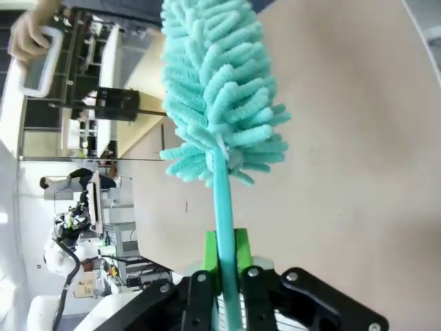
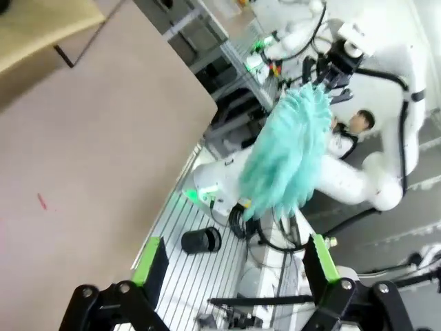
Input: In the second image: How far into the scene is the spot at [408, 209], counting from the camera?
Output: ~79 in.
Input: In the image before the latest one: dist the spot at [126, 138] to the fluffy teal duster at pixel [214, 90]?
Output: ~23 in.
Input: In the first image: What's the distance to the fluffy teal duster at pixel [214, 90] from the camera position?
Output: ~6 in.
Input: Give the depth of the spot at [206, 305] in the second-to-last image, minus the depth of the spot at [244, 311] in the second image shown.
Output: -27 in.
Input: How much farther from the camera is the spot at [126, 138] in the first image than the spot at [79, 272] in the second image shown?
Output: 11 in.
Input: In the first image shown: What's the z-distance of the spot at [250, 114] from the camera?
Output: ~6 in.
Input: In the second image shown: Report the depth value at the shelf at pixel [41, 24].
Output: ~10 in.
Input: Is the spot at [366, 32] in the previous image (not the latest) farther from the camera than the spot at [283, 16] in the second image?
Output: No.
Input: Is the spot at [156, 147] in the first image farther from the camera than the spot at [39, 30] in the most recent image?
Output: Yes.
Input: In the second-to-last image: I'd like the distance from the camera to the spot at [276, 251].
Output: ~17 in.
